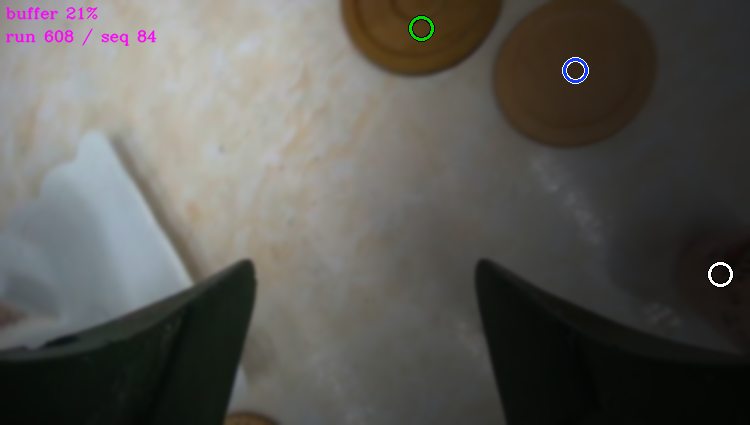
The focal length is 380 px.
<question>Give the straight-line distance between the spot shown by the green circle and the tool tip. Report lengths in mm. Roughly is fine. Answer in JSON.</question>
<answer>{"value_mm": 183}</answer>
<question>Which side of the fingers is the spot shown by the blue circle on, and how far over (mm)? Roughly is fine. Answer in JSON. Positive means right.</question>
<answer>{"right_mm": 127}</answer>
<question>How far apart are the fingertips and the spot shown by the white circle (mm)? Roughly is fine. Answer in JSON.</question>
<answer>{"value_mm": 152}</answer>
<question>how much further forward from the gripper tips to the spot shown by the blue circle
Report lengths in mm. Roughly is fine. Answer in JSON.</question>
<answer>{"value_mm": 136}</answer>
